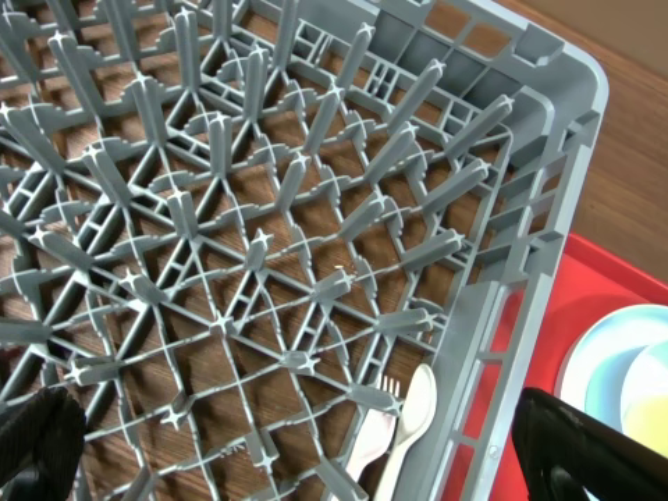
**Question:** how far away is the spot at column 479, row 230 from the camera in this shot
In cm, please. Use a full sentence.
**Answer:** From the look of it, the spot at column 479, row 230 is 37.7 centimeters from the camera.

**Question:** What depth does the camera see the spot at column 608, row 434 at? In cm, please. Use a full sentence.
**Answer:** The camera is separated from the spot at column 608, row 434 by 7.4 centimeters.

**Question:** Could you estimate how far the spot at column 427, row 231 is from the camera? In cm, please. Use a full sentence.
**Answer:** From the look of it, the spot at column 427, row 231 is 37.3 centimeters from the camera.

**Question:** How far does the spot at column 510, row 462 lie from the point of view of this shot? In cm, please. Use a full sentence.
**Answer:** The spot at column 510, row 462 has a depth from the camera of 35.0 centimeters.

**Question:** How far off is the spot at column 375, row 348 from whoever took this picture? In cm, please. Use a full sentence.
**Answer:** Along the camera's viewing axis, the spot at column 375, row 348 is 33.4 centimeters out.

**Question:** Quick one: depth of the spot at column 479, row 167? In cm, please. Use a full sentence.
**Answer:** The spot at column 479, row 167 sits 32.0 centimeters from the camera.

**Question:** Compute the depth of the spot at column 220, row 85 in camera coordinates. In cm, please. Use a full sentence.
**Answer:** The distance between the lens and the spot at column 220, row 85 is 34.7 centimeters.

